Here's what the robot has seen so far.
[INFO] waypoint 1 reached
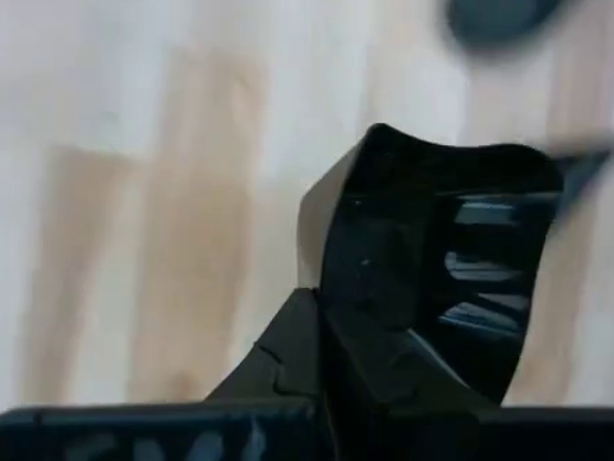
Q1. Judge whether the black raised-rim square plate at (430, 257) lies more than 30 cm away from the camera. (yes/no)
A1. No

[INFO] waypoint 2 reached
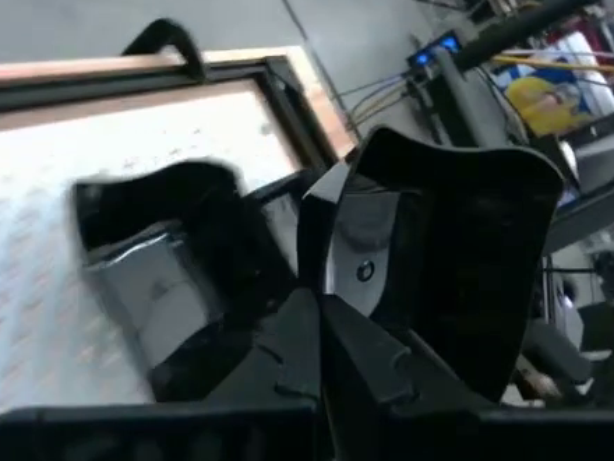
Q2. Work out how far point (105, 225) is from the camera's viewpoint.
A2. 17.6 cm

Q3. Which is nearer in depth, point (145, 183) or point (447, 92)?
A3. Point (145, 183)

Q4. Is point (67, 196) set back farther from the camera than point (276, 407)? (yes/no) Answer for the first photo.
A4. Yes

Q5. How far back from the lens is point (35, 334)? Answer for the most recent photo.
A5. 15.6 cm

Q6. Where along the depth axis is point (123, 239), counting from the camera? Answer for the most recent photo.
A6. 19.5 cm

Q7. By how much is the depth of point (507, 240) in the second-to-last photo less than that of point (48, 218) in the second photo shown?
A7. 4.8 cm

